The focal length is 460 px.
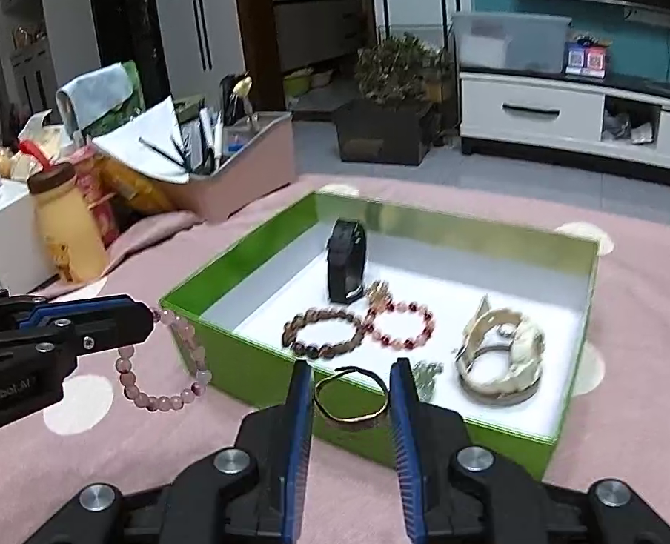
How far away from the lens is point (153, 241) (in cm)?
55.2

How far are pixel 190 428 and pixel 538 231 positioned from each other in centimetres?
31.0

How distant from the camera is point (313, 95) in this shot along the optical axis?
10.638 feet

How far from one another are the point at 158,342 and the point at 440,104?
1.869 metres

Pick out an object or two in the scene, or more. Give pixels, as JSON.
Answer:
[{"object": "green box", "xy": [502, 440]}]

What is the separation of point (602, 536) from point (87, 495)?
0.283ft

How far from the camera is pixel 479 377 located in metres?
0.317

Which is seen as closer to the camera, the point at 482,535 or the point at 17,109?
the point at 482,535

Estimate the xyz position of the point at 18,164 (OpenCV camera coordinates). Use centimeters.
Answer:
(-55.3, -18.1, 63.8)

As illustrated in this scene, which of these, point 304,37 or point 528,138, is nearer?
point 528,138

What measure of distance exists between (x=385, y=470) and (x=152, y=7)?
352.2 cm

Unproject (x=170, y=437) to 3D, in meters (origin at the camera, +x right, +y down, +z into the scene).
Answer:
(-0.120, 0.121, 0.302)

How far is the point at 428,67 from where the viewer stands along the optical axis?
188.6 centimetres

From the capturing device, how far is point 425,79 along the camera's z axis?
6.329 feet

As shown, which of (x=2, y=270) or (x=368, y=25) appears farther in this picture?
(x=368, y=25)

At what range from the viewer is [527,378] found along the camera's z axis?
11.03 inches

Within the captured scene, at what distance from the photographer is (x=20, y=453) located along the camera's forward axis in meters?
0.284

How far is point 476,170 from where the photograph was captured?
1764 mm
